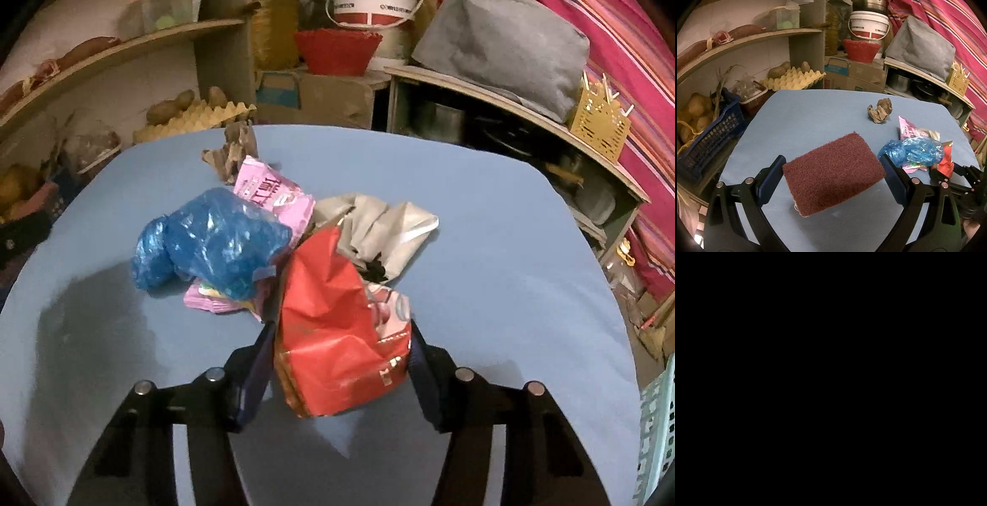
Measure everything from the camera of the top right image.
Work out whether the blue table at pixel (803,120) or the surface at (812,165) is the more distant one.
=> the blue table at pixel (803,120)
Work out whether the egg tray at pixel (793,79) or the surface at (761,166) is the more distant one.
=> the egg tray at pixel (793,79)
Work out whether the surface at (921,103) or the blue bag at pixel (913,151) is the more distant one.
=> the surface at (921,103)
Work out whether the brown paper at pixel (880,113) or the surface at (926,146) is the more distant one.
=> the brown paper at pixel (880,113)
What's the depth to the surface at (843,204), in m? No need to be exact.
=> 0.15 m
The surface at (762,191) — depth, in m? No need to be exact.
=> 0.06 m
